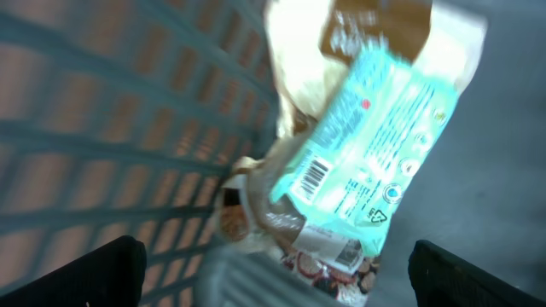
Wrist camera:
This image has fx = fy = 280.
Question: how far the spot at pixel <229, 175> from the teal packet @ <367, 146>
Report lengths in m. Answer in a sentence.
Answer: Measured in 3D, the distance from the spot at pixel <229, 175> to the teal packet @ <367, 146> is 0.112 metres.

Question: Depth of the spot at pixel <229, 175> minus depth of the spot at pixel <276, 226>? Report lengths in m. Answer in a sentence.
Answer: The range offset of the spot at pixel <229, 175> beyond the spot at pixel <276, 226> is 0.038 metres.

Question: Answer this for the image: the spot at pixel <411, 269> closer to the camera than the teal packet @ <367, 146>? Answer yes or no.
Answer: Yes

